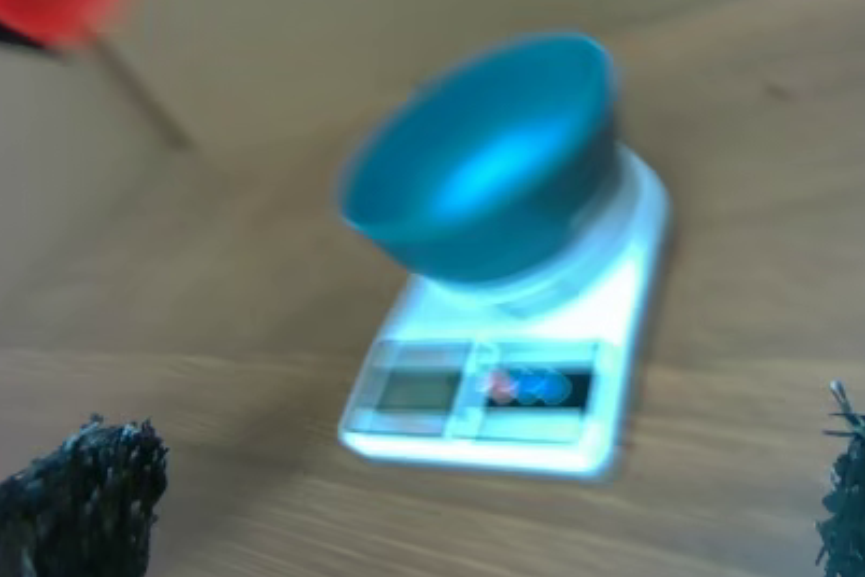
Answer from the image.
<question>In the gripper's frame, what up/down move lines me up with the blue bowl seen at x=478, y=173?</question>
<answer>Down: 0.097 m</answer>
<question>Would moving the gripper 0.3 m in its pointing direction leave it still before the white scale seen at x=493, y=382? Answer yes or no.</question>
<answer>No</answer>
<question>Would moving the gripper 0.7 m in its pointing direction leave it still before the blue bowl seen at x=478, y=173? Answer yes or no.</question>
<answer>No</answer>
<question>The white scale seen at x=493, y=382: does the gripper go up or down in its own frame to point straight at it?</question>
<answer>Down</answer>
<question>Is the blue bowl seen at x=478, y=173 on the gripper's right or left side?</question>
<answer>left</answer>
